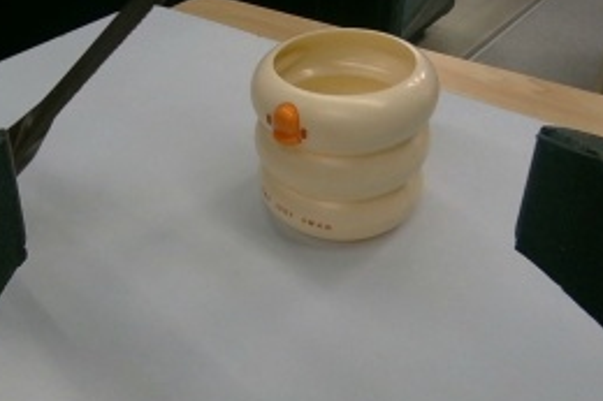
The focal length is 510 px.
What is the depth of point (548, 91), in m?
0.45
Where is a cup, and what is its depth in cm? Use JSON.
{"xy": [344, 79], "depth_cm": 31.8}
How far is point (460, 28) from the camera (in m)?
2.05
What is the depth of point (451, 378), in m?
0.23
